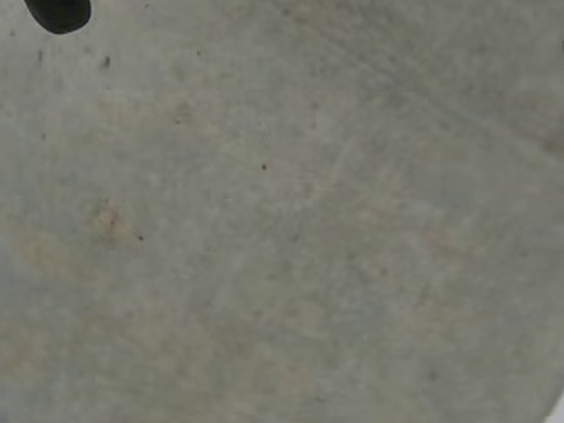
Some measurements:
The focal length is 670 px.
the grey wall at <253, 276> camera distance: 22.8 in
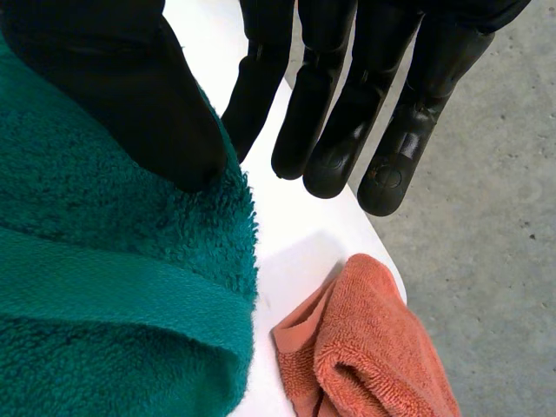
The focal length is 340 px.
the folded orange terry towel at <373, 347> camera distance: 8.3 in
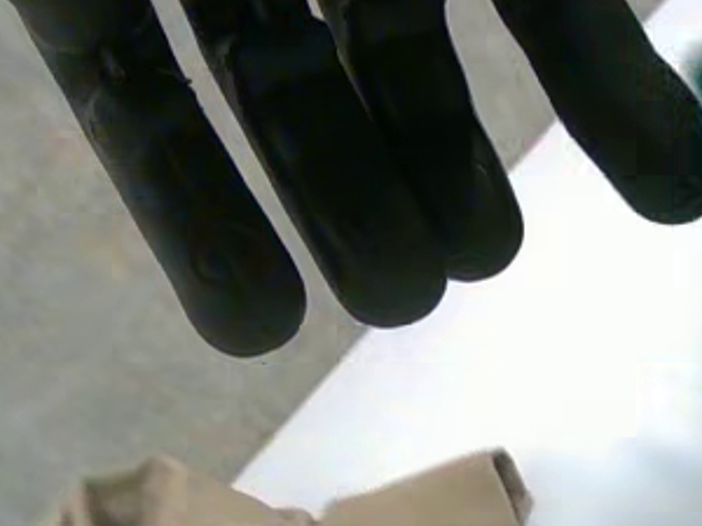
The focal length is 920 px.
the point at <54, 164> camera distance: 21.9 in
